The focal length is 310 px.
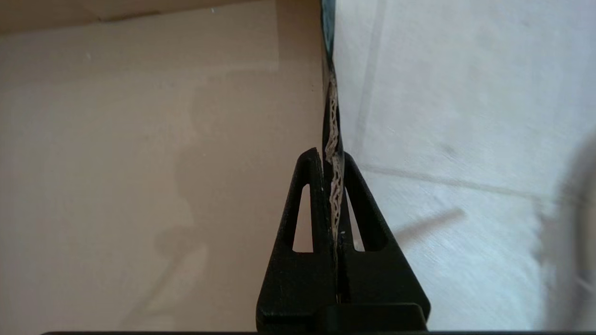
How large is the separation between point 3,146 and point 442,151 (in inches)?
13.42

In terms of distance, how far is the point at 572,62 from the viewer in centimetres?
20.5

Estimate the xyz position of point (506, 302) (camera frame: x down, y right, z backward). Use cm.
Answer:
(9.4, 14.4, -21.0)

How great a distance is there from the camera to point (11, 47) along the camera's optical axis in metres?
0.248

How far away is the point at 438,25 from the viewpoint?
0.710 ft

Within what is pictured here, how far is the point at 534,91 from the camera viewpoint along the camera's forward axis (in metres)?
0.208

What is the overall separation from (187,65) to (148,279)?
0.544ft

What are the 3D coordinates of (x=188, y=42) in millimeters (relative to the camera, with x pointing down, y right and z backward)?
(-94, -82, -231)

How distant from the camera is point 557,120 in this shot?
0.677ft

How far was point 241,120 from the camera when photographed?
22.9cm

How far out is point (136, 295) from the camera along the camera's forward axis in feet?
0.775

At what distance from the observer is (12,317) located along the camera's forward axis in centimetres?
24.8

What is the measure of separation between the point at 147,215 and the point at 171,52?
12.5 cm

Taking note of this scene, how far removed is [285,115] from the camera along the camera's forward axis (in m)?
0.225

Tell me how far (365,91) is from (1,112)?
28.9cm

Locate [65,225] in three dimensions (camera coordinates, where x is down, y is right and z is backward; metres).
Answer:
(0.046, -0.184, -0.242)

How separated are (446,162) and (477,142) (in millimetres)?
25

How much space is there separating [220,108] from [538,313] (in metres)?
0.264
